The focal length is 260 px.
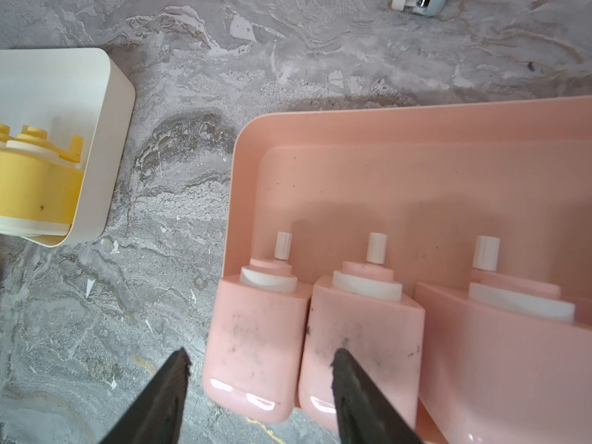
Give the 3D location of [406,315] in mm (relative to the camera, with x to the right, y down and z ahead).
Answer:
(49, 40, 129)

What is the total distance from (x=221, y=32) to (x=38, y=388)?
39.9 centimetres

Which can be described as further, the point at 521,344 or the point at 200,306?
the point at 200,306

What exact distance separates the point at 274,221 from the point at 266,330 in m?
0.102

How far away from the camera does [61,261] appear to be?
0.853 ft

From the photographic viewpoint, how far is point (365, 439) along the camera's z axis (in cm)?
7.5

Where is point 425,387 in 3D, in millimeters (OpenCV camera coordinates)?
(65, 79, 145)

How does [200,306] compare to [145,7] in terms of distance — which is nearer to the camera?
[200,306]

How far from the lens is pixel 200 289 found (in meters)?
0.231

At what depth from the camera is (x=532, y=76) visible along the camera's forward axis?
208mm

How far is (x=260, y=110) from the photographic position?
9.41 inches

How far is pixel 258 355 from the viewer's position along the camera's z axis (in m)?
0.136

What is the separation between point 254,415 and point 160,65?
0.308 metres

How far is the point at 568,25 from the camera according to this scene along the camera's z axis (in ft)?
0.681

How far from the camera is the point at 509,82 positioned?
0.210 meters

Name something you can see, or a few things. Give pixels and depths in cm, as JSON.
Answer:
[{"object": "pink tray", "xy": [429, 167], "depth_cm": 20.9}, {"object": "end pink sharpener", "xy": [255, 310], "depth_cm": 13.9}]

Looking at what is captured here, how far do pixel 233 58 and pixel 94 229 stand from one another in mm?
211

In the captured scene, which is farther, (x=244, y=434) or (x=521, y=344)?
(x=244, y=434)
